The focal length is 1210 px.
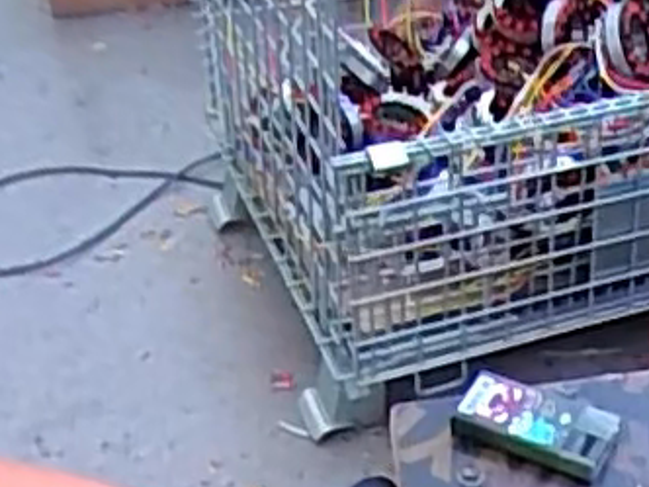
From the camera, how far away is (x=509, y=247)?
126.2 centimetres

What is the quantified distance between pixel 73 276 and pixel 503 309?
637 mm

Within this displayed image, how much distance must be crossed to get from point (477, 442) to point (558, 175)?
0.74 m

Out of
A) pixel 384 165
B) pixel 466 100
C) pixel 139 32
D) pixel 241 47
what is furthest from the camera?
pixel 139 32

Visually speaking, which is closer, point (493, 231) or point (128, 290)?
point (493, 231)

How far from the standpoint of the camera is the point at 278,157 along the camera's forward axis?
58.77 inches

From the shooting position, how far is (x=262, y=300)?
160.5 cm

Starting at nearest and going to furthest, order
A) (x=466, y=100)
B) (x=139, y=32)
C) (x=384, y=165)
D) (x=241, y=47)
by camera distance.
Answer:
(x=384, y=165)
(x=466, y=100)
(x=241, y=47)
(x=139, y=32)

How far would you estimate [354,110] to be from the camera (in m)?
1.45

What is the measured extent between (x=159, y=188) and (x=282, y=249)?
0.43 m

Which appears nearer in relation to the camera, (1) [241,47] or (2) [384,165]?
(2) [384,165]

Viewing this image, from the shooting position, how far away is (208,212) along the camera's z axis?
1783 millimetres

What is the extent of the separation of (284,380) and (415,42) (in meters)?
0.55

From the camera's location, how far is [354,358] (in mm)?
1261

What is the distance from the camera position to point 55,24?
2.40 m

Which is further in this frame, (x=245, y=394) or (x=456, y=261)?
(x=245, y=394)

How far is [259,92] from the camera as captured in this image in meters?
1.55

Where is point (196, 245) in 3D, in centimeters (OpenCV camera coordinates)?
(-17.7, 0.2, 172.1)

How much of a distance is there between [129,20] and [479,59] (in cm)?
109.3

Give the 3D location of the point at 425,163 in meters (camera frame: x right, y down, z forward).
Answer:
(0.101, -0.080, 1.212)

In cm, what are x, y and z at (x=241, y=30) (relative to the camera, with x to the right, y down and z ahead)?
(-10.6, -27.2, 155.5)

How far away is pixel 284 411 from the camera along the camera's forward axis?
1.42 metres

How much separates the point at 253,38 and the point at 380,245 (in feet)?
1.38
